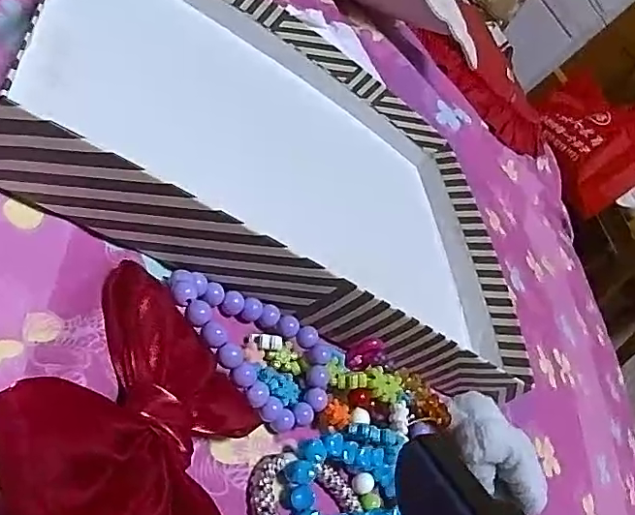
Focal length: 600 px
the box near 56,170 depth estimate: 18.0 centimetres
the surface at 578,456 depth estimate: 47.5 centimetres
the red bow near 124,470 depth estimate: 13.4 centimetres
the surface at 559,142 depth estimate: 136.7 centimetres
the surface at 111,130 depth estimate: 24.2 centimetres
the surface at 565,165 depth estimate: 130.9 centimetres
